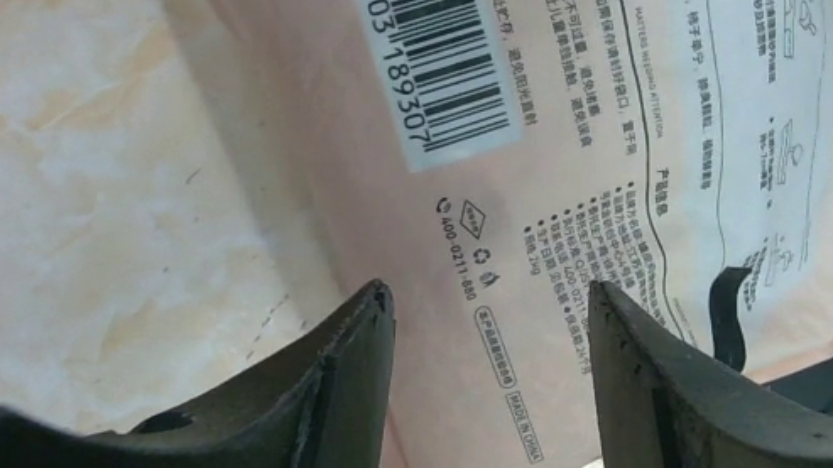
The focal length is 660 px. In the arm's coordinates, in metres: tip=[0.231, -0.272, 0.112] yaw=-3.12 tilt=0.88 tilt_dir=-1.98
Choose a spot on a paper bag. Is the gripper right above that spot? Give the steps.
Paper bag: pixel (685, 56)
Going straight down, the gripper lands at: (439, 274)
Error right in the image ≈ 0.065 m
Error up in the image ≈ 0.059 m
Image right, in the arm's axes = (cos(yaw), sin(yaw)) = (cos(-3.12), sin(-3.12)) = (-1.000, -0.022)
Image up, in the arm's axes = (-sin(yaw), cos(yaw)) = (0.022, -1.000)
Move = error right * image right + error up * image up = 0.065 * (-1.000, -0.022) + 0.059 * (0.022, -1.000) = (-0.064, -0.060) m
New position = tip + move = (0.231, -0.272) + (-0.064, -0.060) = (0.167, -0.332) m
Length of the move = sqrt((-0.064)^2 + (-0.060)^2) = 0.088 m
Lined up (within 0.02 m)? 0.088 >= 0.02, so no
